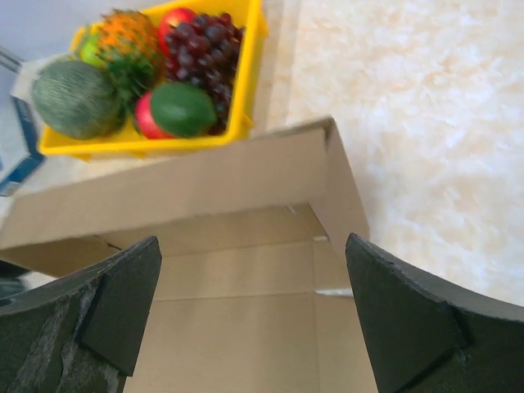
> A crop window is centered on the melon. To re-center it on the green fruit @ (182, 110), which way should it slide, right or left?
right
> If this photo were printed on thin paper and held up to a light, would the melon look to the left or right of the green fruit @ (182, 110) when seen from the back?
right
